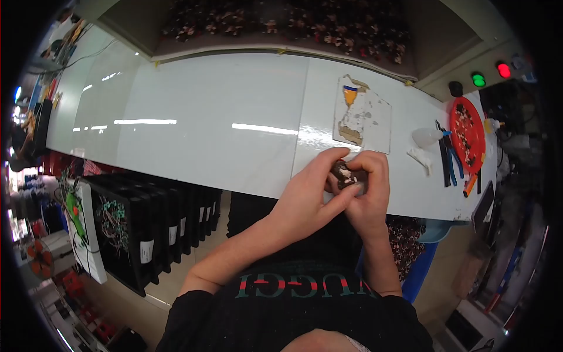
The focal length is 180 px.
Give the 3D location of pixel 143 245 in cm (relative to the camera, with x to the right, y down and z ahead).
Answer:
(-37.0, 17.4, 36.5)

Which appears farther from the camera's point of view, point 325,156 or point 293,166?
point 293,166

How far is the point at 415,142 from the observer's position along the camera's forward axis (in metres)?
0.255

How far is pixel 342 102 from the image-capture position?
258mm

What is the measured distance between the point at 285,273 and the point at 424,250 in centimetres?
82.4

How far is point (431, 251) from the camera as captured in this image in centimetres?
56.8

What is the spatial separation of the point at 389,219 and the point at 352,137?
53.5 centimetres

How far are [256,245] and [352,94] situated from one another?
0.893 feet

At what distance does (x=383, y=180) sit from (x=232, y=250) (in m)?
0.231

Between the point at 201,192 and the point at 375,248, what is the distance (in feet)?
2.310

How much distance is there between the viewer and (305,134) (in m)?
0.270

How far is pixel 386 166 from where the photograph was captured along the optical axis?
0.204 metres

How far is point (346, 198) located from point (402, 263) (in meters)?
0.754

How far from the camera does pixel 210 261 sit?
0.860ft

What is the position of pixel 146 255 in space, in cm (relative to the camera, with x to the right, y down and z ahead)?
(-37.4, 21.0, 37.4)

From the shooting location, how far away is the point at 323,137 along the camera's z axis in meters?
0.268

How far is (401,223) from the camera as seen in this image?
0.610m

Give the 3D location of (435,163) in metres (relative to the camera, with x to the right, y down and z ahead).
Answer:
(0.312, -0.036, 0.257)

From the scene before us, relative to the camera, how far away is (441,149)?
0.253 meters
